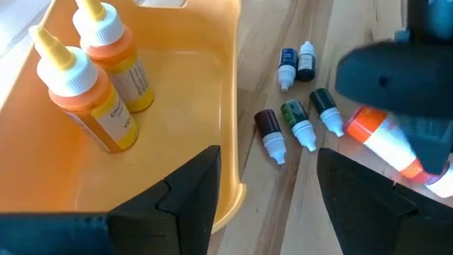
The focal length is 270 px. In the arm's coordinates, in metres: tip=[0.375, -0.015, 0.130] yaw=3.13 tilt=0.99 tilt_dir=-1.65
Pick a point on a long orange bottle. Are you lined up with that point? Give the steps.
Long orange bottle: pixel (372, 127)
Going straight down, the gripper lands at: (249, 232)
Offset right in the image ~ 0.101 m
Offset up in the image ~ 0.077 m
Image right, in the arm's axes = (cos(yaw), sin(yaw)) = (cos(3.13), sin(3.13)) = (-1.000, 0.012)
Image up, in the arm's axes = (-sin(yaw), cos(yaw)) = (-0.012, -1.000)
Move = offset right * image right + offset up * image up = 0.101 * (-1.000, 0.012) + 0.077 * (-0.012, -1.000) = (-0.102, -0.076) m
New position = tip + move = (0.375, -0.015) + (-0.102, -0.076) = (0.273, -0.091) m
Distance to move = sqrt((-0.102)**2 + (-0.076)**2) = 0.127 m
Lined up (within 0.02 m)? 0.127 >= 0.02, so no
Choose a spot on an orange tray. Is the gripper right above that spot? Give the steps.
Orange tray: pixel (49, 174)
Going straight down, the gripper lands at: (249, 232)
Offset right in the image ~ -0.143 m
Offset up in the image ~ 0.029 m
Image right, in the arm's axes = (cos(yaw), sin(yaw)) = (cos(3.13), sin(3.13)) = (-1.000, 0.012)
Image up, in the arm's axes = (-sin(yaw), cos(yaw)) = (-0.012, -1.000)
Move = offset right * image right + offset up * image up = -0.143 * (-1.000, 0.012) + 0.029 * (-0.012, -1.000) = (0.143, -0.031) m
New position = tip + move = (0.375, -0.015) + (0.143, -0.031) = (0.518, -0.046) m
Distance to move = sqrt(0.143**2 + (-0.031)**2) = 0.146 m
Lined up (within 0.02 m)? 0.146 >= 0.02, so no
